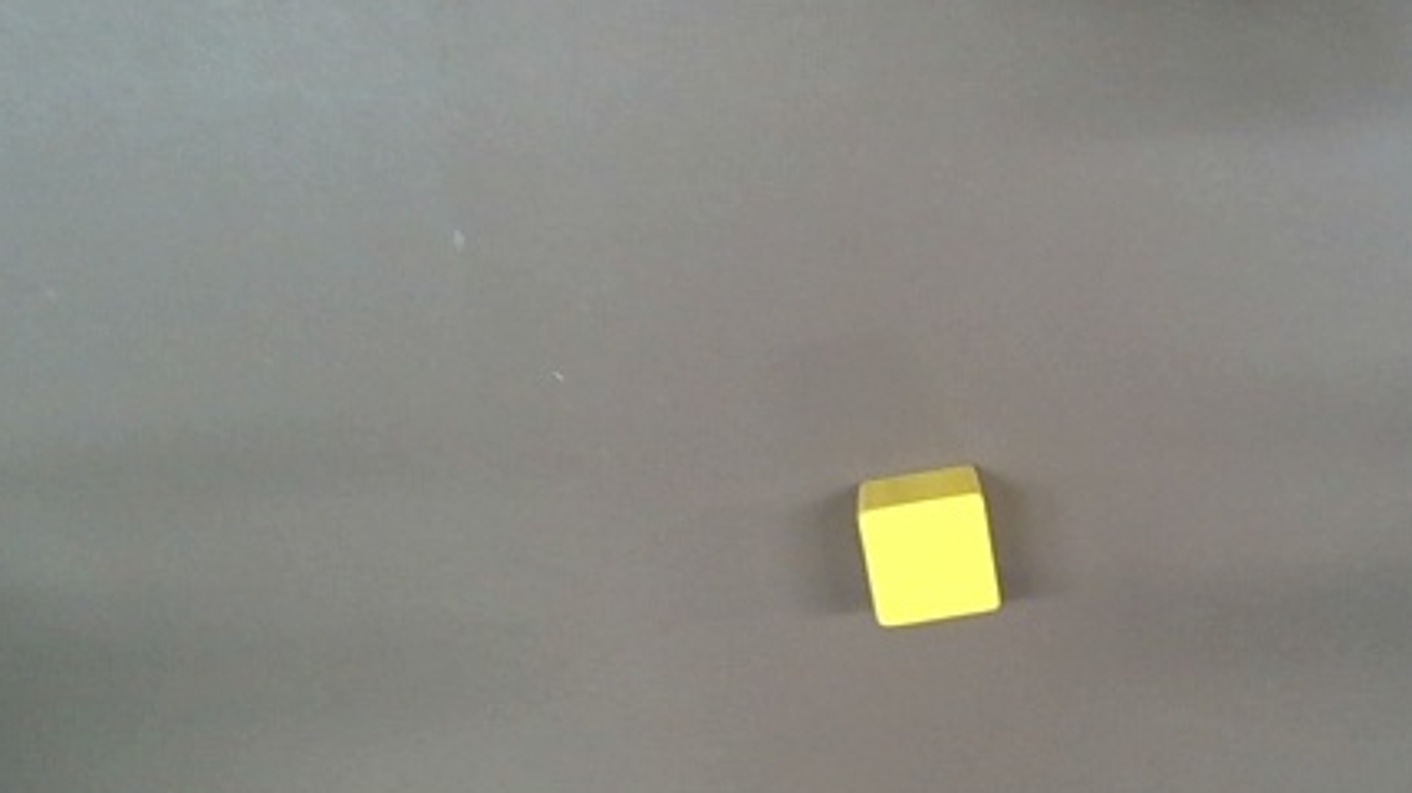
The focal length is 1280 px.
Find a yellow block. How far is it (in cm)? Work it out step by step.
Position in the image: (929, 551)
Edges: (916, 475), (940, 621)
Span in pixels = √((940 - 916)² + (621 - 475)²) = 148 px
Physical span ≈ 6.0 cm
Depth = focal length · physical span / span in pixels = 1280 · 6.0 / 148 = 51.9 cm
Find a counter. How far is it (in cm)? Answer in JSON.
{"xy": [317, 176], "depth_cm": 51.3}
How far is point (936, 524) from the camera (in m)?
0.504
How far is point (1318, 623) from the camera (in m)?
0.562
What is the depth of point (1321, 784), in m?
0.583
